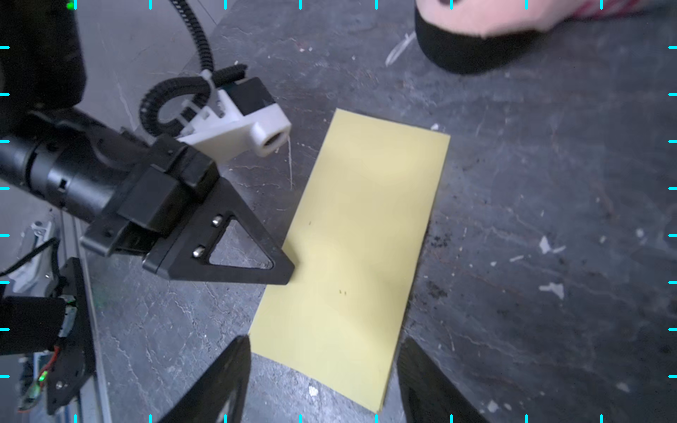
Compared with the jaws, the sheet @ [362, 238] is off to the right.
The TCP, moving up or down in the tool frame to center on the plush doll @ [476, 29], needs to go 12 cm up.
